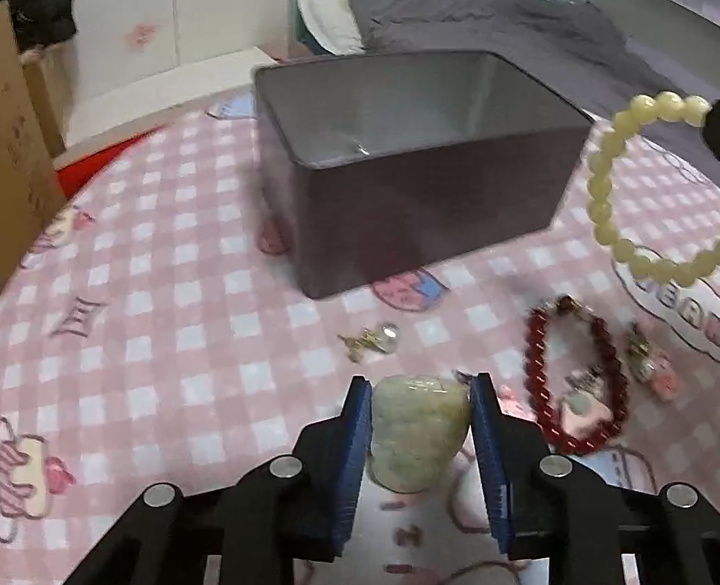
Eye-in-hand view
Prompt: distance camera point (550, 319)
Round it.
Response: about 18 centimeters

Prompt: distance camera point (207, 263)
Round it.
Response: about 19 centimeters

Prompt: distance camera point (672, 67)
Round it.
Response: about 111 centimeters

Prompt: distance camera point (249, 440)
Round it.
Response: about 14 centimeters

